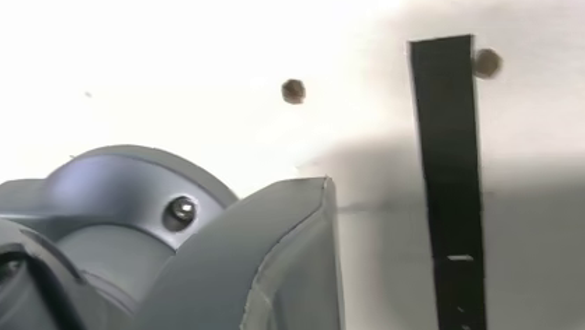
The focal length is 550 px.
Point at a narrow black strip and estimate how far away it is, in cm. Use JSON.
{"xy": [439, 62], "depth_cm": 17.5}
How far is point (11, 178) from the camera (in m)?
0.224
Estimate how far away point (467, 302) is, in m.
0.219
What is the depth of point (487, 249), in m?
0.205
